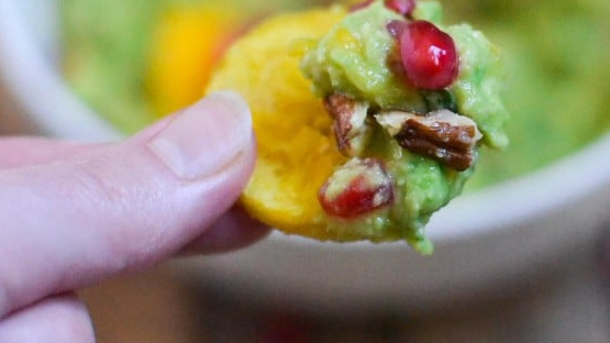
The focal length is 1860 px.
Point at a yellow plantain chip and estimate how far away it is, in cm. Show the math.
Pixel: (285, 119)
Endpoints: (276, 15), (294, 232)
Size in the image = √((294 − 276)² + (232 − 15)²) = 218 px
True size ≈ 2.9 cm
Distance from the camera = focal length × true size / size in the image = 1860 × 2.9 / 218 = 24.7 cm
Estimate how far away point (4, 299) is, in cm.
23.4
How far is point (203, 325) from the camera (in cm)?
35.7
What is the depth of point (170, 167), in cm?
24.0
